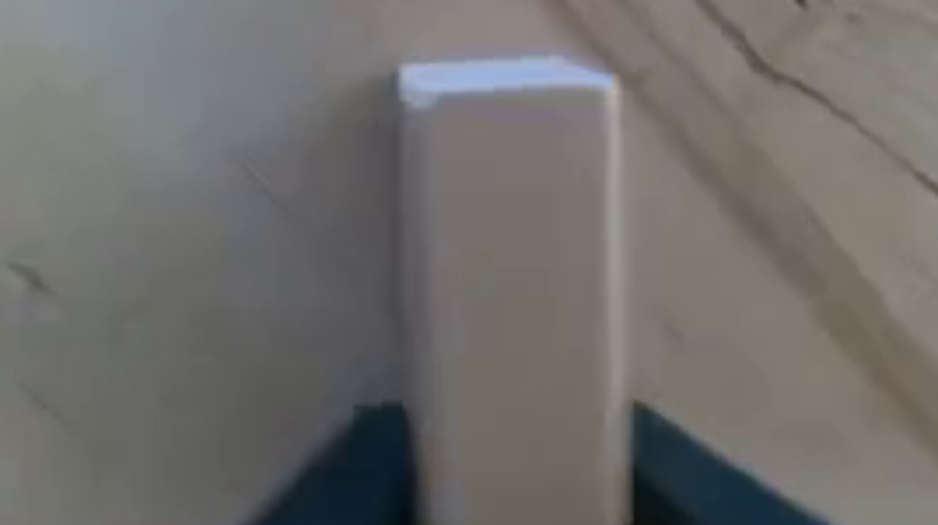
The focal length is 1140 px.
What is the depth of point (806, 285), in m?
0.10
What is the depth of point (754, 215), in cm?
10.3
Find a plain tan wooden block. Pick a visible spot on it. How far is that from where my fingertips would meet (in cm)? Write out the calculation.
Where the fingertips would meet: at (515, 451), depth ≈ 10.9 cm
Plain tan wooden block: at (509, 117), depth ≈ 8.0 cm
Forward = object depth - fingertip depth = 8.0 - 10.9 = -2.9 cm
Right of the fingertips ≈ -0.3 cm
Down from the fingertips ≈ -2.8 cm
Distance = sqrt(forward^2 + right^2 + down^2) = sqrt((-2.9)^2 + (-0.3)^2 + (-2.8)^2) = 4.0 cm
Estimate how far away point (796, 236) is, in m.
0.10
